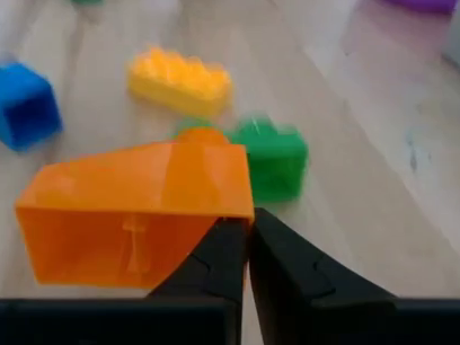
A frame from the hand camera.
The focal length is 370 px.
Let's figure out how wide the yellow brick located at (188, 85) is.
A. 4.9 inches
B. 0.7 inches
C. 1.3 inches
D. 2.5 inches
C
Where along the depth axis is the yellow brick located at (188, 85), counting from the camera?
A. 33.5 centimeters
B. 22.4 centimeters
B
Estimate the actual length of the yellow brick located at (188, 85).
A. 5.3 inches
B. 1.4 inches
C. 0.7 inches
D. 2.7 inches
D
